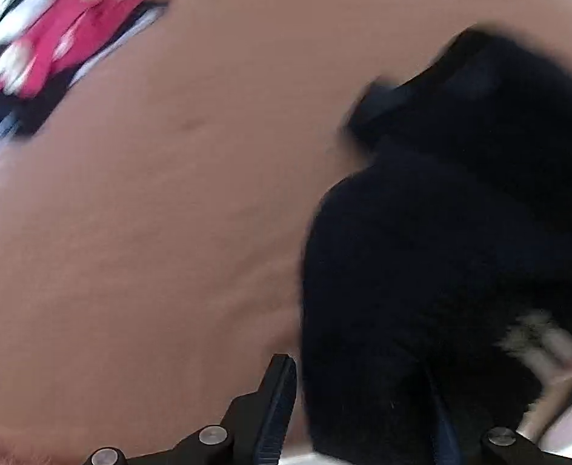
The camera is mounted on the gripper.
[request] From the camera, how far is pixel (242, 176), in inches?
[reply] Approximately 8.3 inches.
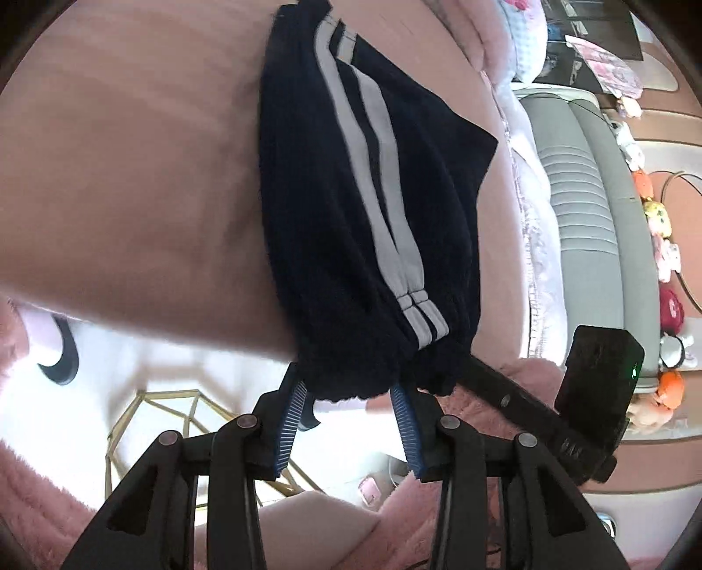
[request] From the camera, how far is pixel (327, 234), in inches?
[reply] Approximately 4.2 inches.
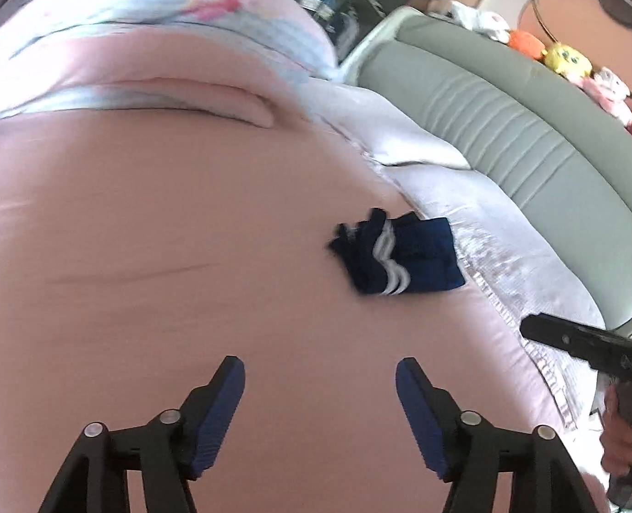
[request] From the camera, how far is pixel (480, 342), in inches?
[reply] Approximately 13.3 inches.
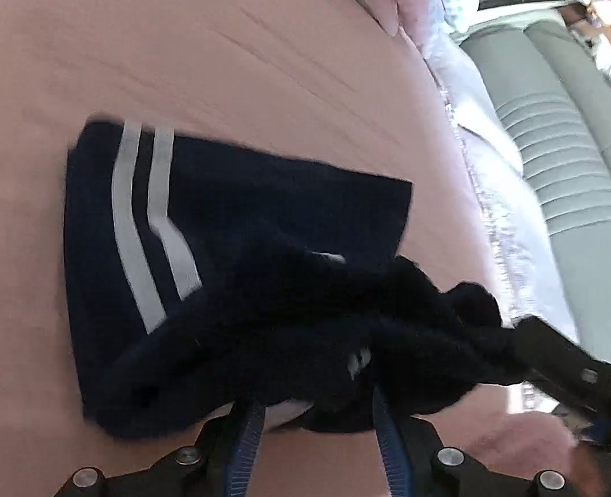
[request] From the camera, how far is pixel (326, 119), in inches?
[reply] Approximately 12.7 inches.
